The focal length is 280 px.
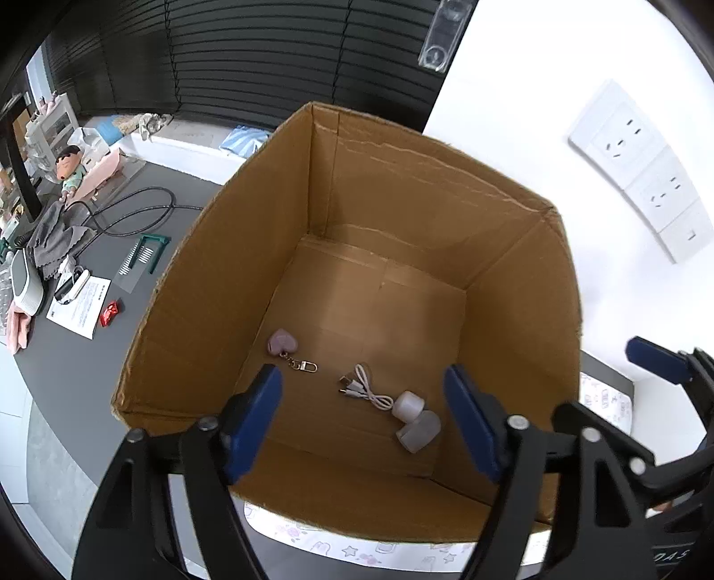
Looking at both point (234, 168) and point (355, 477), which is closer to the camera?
point (355, 477)

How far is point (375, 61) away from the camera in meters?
0.209

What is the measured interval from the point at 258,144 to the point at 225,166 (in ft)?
0.275

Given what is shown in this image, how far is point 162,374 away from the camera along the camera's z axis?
0.433 feet

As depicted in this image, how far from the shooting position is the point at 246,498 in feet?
0.297

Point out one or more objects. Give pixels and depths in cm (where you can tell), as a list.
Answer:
- coiled white cable (363,385)
- open cardboard box (201,290): 16.2 cm
- white cylinder (407,405): 28.6 cm
- doll (68,167)
- translucent grey cylinder (419,432): 28.8 cm
- grey desk (66,357)

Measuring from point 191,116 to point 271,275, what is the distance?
353 mm

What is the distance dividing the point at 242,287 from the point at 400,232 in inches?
8.22

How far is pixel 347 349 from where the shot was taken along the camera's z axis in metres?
0.330

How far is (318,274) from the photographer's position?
0.365m

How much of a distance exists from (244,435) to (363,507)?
111mm

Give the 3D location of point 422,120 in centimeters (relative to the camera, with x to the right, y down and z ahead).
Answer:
(6.6, -19.2, 25.3)

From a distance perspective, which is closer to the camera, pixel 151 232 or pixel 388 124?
pixel 388 124

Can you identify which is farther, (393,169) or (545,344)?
(393,169)

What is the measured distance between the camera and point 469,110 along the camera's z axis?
192 millimetres

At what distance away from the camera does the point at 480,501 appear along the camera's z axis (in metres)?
0.173

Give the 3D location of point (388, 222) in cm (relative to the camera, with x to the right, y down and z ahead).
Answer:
(3.2, -9.1, 33.8)

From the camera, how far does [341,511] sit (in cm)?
11.5
